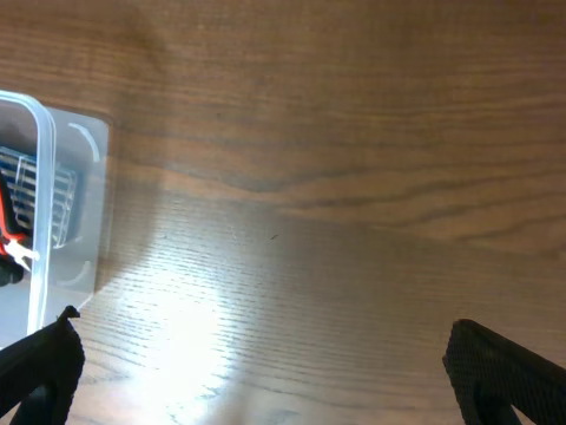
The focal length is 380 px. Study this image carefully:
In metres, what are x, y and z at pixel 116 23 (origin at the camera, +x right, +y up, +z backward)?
(-0.134, 0.152, -0.297)

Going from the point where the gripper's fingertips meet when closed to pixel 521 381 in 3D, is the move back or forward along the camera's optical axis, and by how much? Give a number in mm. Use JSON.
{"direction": "back", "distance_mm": 24}

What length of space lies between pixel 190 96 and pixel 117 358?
0.251m

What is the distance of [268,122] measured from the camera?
0.996 feet

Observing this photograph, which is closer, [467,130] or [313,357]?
[467,130]

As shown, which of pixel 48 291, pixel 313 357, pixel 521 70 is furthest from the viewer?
pixel 313 357

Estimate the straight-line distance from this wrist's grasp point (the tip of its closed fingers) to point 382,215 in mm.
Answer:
235

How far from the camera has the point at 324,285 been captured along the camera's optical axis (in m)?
0.326

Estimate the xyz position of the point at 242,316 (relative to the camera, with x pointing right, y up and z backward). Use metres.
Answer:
(-0.036, -0.092, -0.336)

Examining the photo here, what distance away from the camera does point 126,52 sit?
11.82 inches

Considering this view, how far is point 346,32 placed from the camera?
0.288m

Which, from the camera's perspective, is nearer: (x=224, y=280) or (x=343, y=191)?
(x=343, y=191)

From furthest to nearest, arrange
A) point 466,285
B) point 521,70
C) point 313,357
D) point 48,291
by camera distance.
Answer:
point 313,357 > point 466,285 > point 521,70 > point 48,291

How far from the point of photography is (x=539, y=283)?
314mm

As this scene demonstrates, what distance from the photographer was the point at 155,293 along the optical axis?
1.109ft

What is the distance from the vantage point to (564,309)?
0.316 m

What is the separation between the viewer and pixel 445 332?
0.326m

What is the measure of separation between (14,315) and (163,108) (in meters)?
0.248

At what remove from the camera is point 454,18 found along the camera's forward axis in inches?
11.10

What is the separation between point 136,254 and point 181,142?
0.108 m

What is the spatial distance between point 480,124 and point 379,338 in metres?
0.189

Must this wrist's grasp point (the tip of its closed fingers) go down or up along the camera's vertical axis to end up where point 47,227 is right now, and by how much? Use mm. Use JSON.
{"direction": "up", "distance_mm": 25}

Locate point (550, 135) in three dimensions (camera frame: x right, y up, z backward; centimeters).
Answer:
(19.7, 5.7, -29.3)

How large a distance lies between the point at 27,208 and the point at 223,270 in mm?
174

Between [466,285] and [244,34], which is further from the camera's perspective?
[466,285]

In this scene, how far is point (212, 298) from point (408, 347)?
0.173m

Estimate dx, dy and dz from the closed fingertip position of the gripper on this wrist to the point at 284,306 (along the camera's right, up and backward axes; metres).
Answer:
(0.007, -0.047, -0.237)
